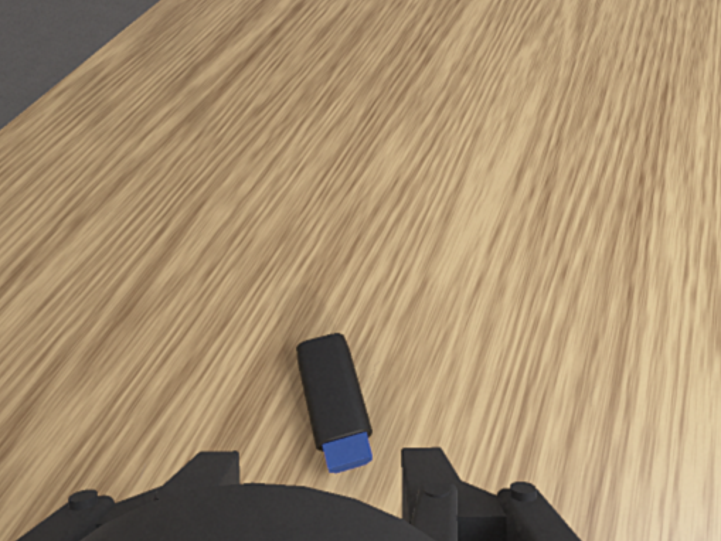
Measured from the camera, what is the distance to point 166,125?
12.31 inches

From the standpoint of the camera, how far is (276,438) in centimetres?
21.1

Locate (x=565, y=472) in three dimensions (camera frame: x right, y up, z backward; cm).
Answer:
(7.6, -7.5, -20.0)

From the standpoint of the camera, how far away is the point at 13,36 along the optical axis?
70.89 inches

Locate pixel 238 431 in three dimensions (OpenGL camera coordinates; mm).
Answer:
(-47, -62, -213)

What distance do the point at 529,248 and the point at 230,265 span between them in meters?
0.14

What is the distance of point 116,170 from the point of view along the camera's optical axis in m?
0.29

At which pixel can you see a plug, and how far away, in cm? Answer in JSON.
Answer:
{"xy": [335, 402], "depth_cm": 20.4}

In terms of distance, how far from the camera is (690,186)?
27.7 cm

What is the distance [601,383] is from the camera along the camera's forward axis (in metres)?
0.22

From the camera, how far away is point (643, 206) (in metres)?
0.27

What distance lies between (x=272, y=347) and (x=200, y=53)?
221 mm

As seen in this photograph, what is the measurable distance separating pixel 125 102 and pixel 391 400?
0.24 metres

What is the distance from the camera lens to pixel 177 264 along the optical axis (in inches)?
10.15

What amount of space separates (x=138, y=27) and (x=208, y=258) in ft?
0.69

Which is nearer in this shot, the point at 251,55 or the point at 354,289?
the point at 354,289

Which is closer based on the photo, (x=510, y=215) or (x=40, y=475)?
(x=40, y=475)
